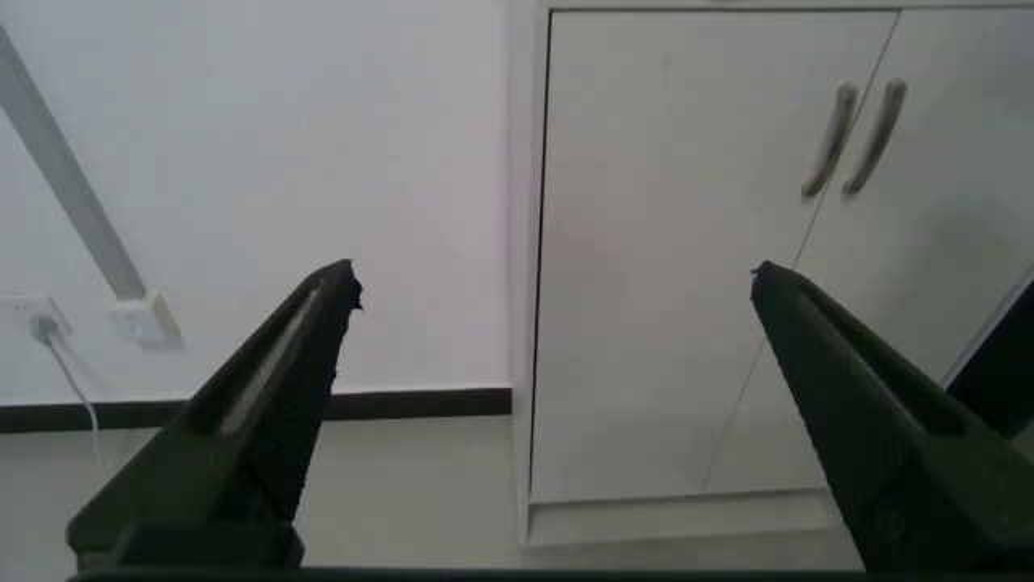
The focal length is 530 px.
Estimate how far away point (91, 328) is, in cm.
74.6
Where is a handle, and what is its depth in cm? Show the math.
Pixel: (895, 91)
Edge pixels: (853, 193), (901, 80)
Size in the image = √((901 - 853)² + (193 - 80)²) = 123 px
Real size ≈ 8.5 cm
Depth = focal length · real size / size in the image = 530 · 8.5 / 123 = 36.6 cm
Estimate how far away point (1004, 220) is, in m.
0.443
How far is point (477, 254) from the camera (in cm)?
71.6
